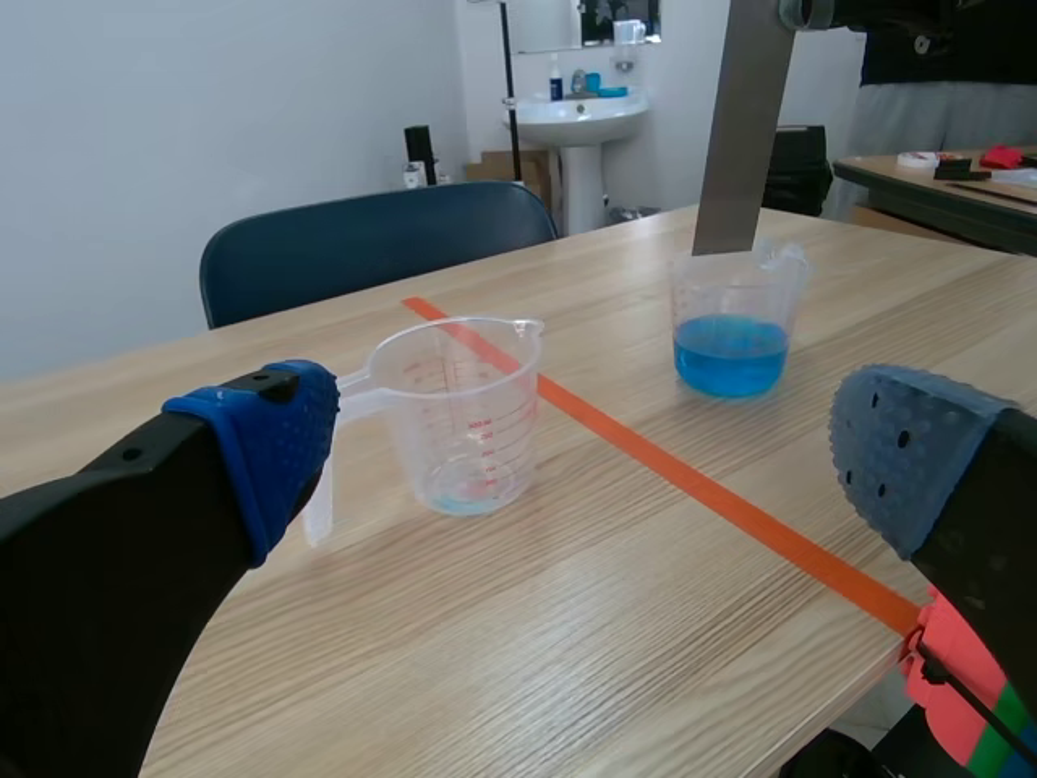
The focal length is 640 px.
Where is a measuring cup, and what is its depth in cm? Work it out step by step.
Pixel: (736, 300)
Endpoints: (672, 323), (792, 318)
Apparent size = sqrt((792 - 672)**2 + (323 - 318)**2) = 120 px
Physical size ~ 7.7 cm
Distance from the camera = focal length * physical size / apparent size = 640 * 7.7 / 120 = 41.1 cm
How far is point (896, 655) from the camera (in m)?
0.261
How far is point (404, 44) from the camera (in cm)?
227.7
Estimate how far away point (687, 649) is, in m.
0.268
